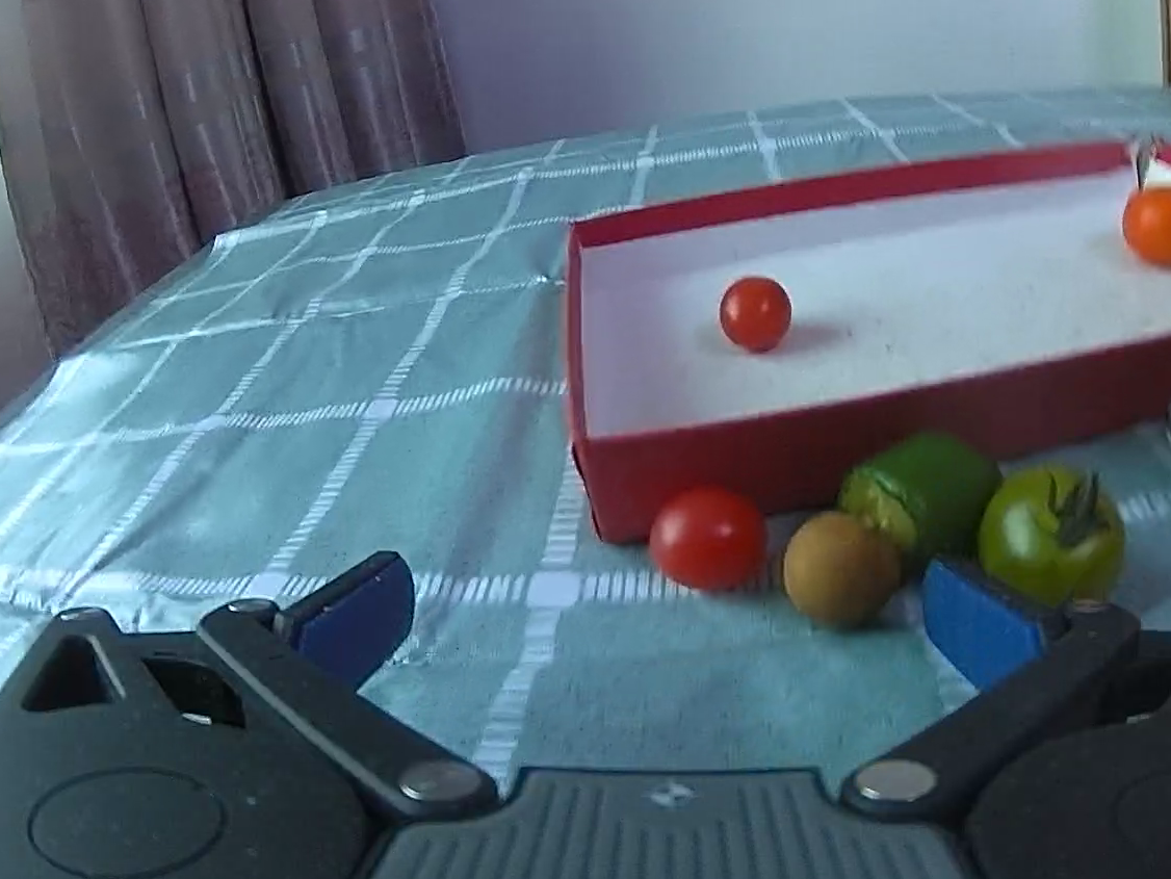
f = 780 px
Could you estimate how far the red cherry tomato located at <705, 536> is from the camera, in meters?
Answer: Close to 0.176 meters.
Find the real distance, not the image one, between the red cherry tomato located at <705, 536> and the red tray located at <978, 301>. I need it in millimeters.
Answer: About 175 millimeters.
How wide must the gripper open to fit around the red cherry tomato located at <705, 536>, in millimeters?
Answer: 27 millimeters
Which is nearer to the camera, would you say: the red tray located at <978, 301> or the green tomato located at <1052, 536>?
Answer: I'd say the green tomato.
